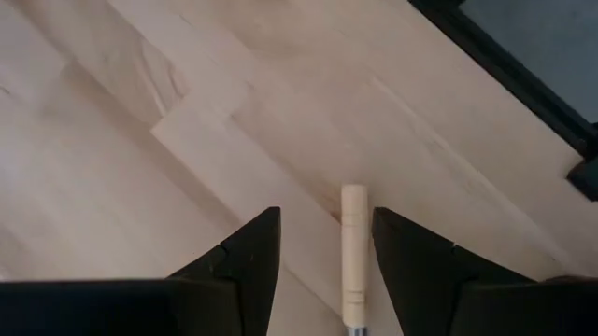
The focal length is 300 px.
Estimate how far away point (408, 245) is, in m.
0.076
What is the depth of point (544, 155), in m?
0.211
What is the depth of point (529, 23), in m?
0.223
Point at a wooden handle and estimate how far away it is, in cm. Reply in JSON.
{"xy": [353, 194], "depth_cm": 19.6}
